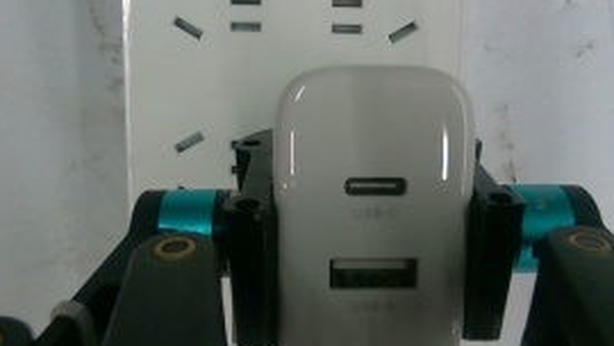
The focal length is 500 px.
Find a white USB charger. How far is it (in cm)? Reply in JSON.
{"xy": [369, 253], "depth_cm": 6.7}
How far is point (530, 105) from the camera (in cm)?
15.7
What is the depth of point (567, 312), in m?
0.059
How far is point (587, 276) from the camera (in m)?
0.059
